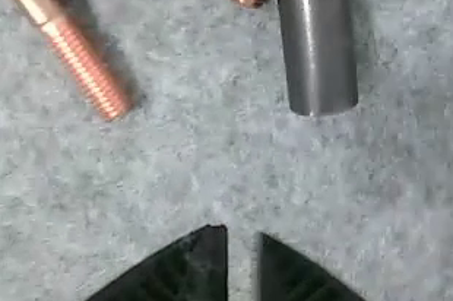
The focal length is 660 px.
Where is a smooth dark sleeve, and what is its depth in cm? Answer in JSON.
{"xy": [317, 41], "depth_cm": 15.9}
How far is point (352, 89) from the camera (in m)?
0.165
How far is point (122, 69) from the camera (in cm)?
17.3
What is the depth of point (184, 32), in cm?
17.2
